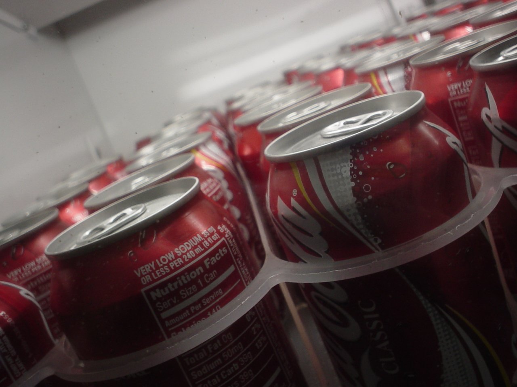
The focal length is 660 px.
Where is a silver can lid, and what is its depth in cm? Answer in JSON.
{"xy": [345, 125], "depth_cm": 21.4}
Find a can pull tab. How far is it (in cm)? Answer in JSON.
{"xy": [356, 123], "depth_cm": 21.0}
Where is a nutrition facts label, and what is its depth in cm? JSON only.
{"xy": [198, 284], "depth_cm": 20.3}
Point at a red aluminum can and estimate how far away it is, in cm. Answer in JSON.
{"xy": [146, 269], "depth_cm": 20.0}
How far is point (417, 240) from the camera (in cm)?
19.3
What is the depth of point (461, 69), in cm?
23.9
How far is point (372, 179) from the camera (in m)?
0.193
